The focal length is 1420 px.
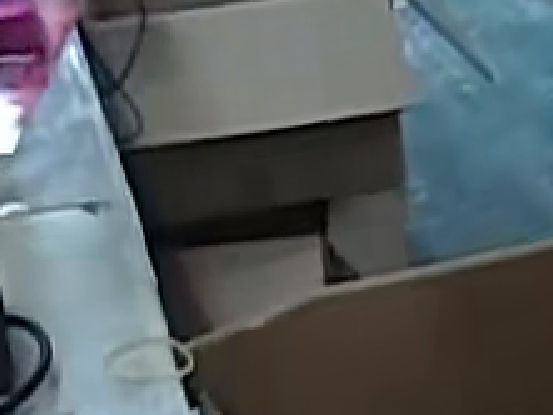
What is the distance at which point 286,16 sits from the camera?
1.800 metres

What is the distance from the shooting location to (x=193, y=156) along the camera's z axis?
1.692 meters

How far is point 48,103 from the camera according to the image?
1179 millimetres

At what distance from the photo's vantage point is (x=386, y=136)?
182.5cm

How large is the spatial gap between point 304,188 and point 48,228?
90.4 cm

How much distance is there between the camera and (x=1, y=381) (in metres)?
0.763

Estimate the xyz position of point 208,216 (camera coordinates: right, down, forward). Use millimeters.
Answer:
(-83, 12, 1800)

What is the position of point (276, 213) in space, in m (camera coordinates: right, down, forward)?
(0.001, 0.008, 1.823)

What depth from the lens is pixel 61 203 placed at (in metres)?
0.962

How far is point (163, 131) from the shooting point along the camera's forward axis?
168.9cm

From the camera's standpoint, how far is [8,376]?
76.6cm

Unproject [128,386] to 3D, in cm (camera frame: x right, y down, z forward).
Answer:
(-7.6, 9.3, 74.1)

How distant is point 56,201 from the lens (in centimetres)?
96.7
